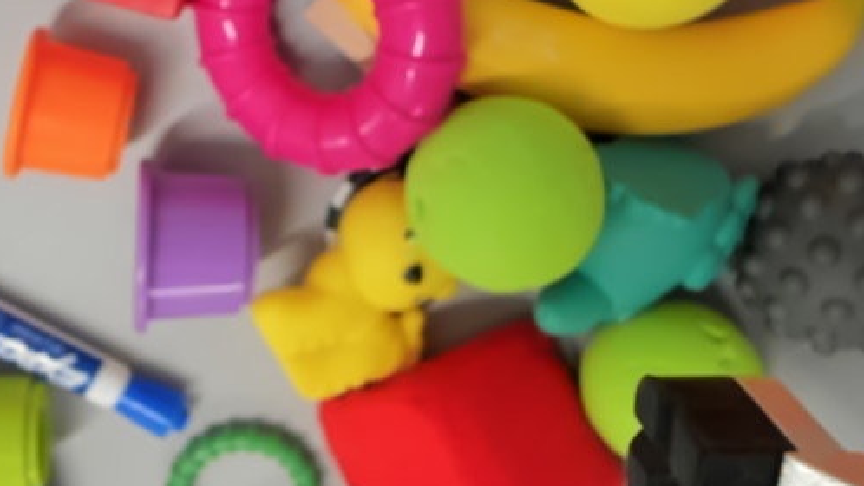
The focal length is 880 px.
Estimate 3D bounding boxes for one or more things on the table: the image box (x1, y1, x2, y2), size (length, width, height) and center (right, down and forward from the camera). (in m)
1. orange cup: [3, 30, 137, 179]; [0.042, 0.034, 0.047]; [-0.114, -0.046, 0.277] m
2. purple cup: [134, 161, 259, 332]; [0.049, 0.038, 0.056]; [-0.078, -0.005, 0.294] m

